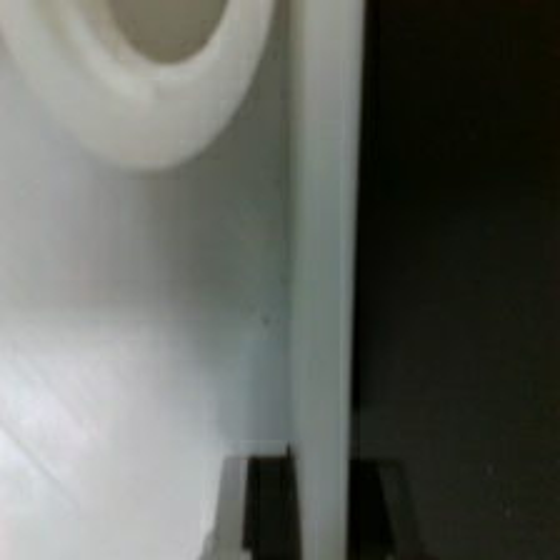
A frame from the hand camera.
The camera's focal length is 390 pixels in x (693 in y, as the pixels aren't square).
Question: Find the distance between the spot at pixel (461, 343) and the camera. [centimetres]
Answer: 10.2 centimetres

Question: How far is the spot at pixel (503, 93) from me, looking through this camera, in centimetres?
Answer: 9.0 centimetres

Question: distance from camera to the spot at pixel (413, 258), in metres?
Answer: 0.096 metres

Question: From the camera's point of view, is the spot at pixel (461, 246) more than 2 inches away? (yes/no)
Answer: Yes

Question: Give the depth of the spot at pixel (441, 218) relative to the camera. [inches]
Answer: 3.7 inches

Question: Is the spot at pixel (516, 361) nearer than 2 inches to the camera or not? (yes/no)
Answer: No

